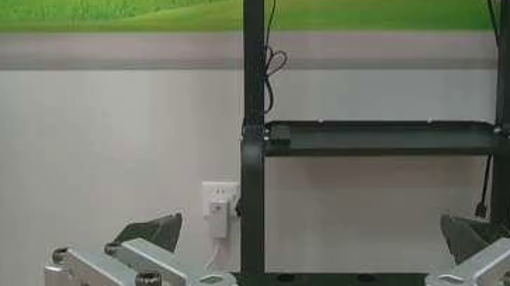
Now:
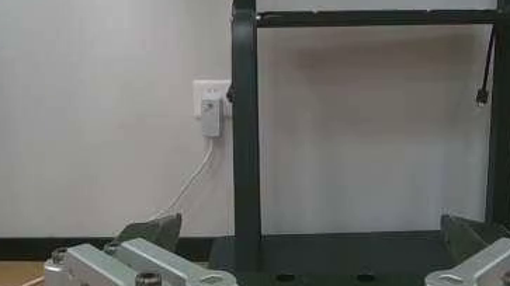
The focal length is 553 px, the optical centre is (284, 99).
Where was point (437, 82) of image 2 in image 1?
[438, 187]
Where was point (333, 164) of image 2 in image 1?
[336, 264]
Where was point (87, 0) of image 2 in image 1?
[102, 104]
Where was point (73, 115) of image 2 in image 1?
[85, 211]
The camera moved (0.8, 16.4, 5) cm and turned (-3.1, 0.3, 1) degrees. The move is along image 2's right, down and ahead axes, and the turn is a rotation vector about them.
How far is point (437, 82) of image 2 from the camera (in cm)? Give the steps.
In image 1: (438, 187)
Lens distortion: small
With the camera's turn undone = (438, 187) rotated by (3.1, -0.3, -1) degrees = (435, 154)
Shift in y = 154 - 82 = 72 px
Pixels from centre = 154 - 99 = 55 px
Depth = (focal length * move down - pixels from centre * move ahead) / shift = (553 * 16.4 - 55 * 5) / 72 = (9069.2 - 275) / 72 = 8794.2 / 72 = 122.1 cm
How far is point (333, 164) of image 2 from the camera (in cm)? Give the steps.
In image 1: (336, 264)
Lens distortion: small
With the camera's turn undone = (336, 264) rotated by (3.1, -0.3, -1) degrees = (335, 231)
Shift in y = 231 - 164 = 67 px
Pixels from centre = 231 - 99 = 132 px
Depth = (focal length * move down - pixels from centre * move ahead) / shift = (553 * 16.4 - 132 * 5) / 67 = (9069.2 - 660) / 67 = 8409.2 / 67 = 125.5 cm
